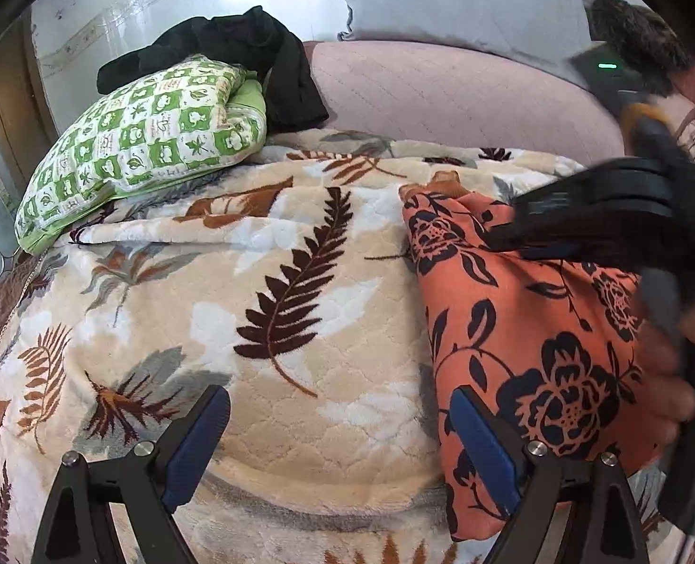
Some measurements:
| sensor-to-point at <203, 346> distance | 201 millimeters |
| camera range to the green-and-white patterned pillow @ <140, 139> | 277 millimeters |
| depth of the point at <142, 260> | 273 millimeters |
